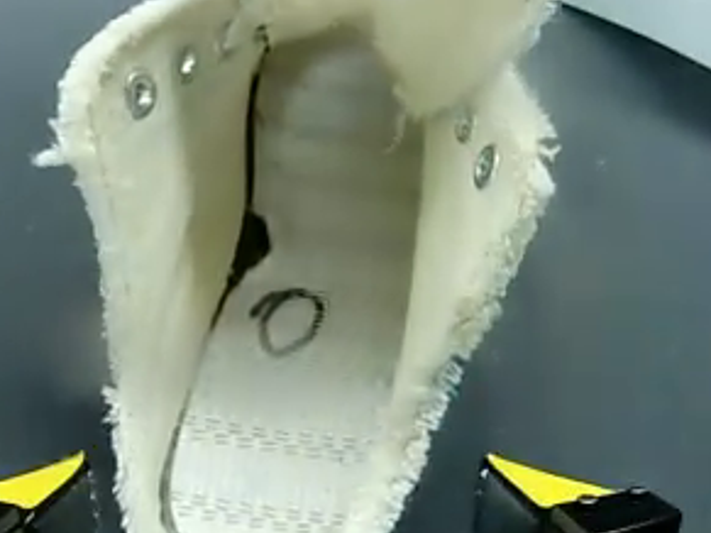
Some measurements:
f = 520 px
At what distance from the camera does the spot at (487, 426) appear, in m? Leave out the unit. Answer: 0.176
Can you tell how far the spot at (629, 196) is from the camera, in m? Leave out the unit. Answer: 0.233
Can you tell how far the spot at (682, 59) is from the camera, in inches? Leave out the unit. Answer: 11.8
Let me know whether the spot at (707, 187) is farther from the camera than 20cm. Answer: yes
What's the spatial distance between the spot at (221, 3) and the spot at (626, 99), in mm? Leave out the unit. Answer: 245
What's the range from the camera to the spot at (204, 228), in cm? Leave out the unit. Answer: 14.3
